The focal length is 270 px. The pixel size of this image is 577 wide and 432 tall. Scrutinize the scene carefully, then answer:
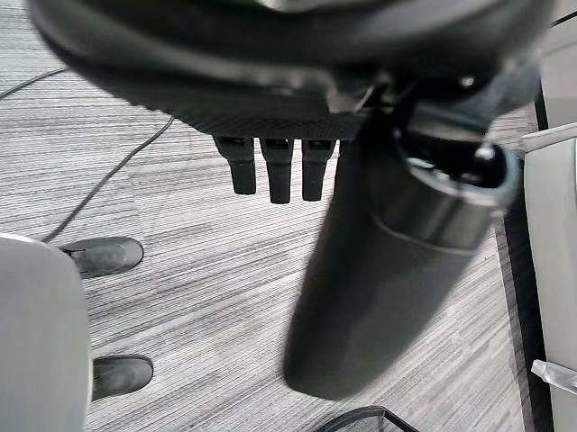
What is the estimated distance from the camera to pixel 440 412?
980mm

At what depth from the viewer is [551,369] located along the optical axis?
1128 mm

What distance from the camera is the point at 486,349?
116.9 centimetres

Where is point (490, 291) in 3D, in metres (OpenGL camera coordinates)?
(0.842, -0.287, -1.219)

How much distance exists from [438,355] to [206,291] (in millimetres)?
872

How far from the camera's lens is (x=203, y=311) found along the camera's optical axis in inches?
23.55

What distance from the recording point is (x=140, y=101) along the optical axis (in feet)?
0.18

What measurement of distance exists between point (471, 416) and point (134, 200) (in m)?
1.41

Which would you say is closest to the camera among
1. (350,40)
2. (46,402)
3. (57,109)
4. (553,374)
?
(350,40)

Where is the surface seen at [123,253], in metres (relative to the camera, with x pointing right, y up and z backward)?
(-0.347, -0.052, -0.533)

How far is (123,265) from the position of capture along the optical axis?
0.53 meters

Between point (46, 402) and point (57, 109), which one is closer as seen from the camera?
point (46, 402)

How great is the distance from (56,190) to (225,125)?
2.010 feet

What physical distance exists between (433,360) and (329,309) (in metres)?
1.12

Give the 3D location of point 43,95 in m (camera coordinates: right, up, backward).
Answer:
(-0.483, 0.246, -0.503)

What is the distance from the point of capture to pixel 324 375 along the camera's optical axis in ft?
0.25

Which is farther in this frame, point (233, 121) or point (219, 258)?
point (219, 258)

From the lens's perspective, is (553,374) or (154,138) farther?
(553,374)

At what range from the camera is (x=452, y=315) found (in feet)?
3.47

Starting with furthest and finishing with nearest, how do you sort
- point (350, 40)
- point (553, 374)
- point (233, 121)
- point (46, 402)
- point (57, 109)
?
1. point (553, 374)
2. point (57, 109)
3. point (46, 402)
4. point (233, 121)
5. point (350, 40)

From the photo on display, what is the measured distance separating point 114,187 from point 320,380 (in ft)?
2.00

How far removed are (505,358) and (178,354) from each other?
4.635 feet

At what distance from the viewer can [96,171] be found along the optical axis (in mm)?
533
